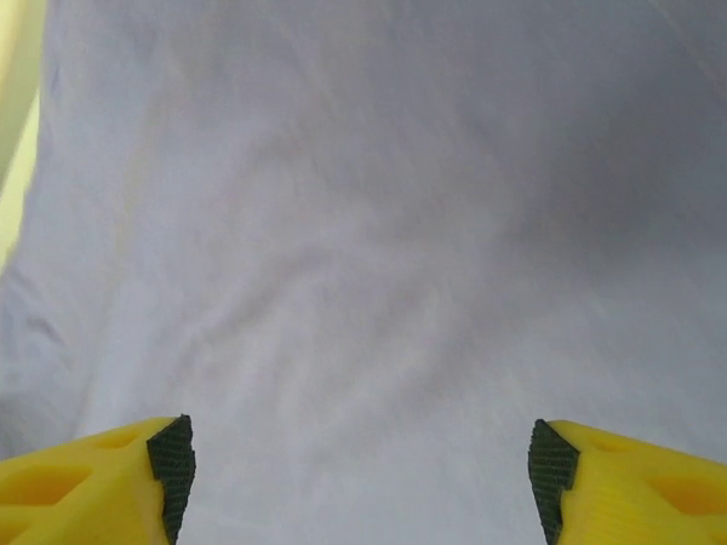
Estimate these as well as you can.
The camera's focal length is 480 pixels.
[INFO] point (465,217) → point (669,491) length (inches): 2.9
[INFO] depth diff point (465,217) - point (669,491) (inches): 2.1
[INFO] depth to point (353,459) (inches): 7.3
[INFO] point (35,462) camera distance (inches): 2.8
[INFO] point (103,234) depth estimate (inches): 8.5
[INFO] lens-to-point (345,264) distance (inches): 5.9
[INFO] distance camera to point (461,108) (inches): 4.5
